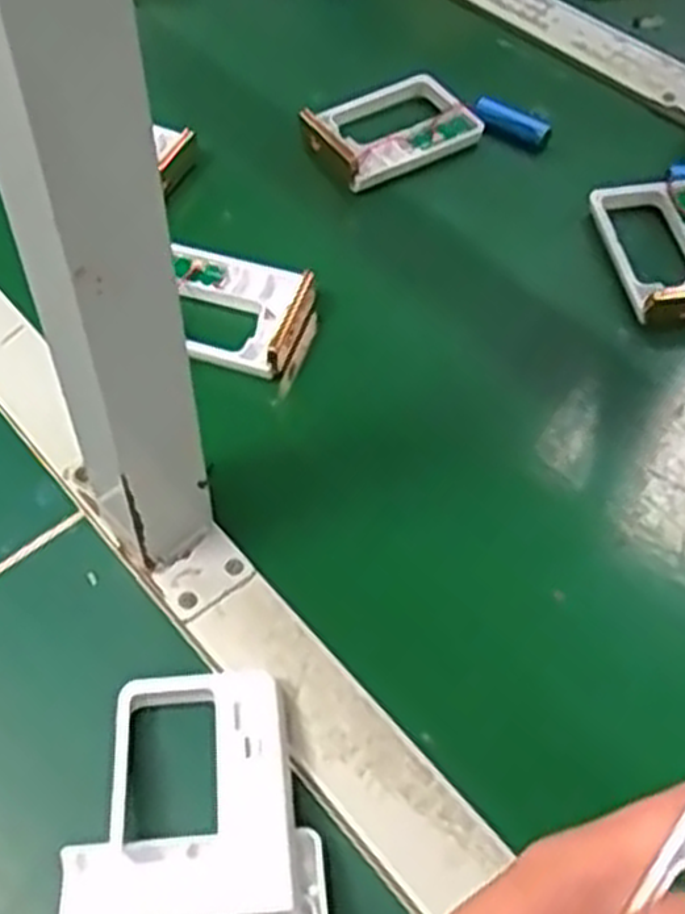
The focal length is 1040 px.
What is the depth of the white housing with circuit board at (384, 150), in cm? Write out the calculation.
Edges: (315, 151), (453, 96)
Actual size ≈ 9.3 cm
Size in the image = √((453 - 315)² + (151 - 96)²) = 149 px
Depth = focal length · actual size / size in the image = 1040 · 9.3 / 149 = 64.9 cm
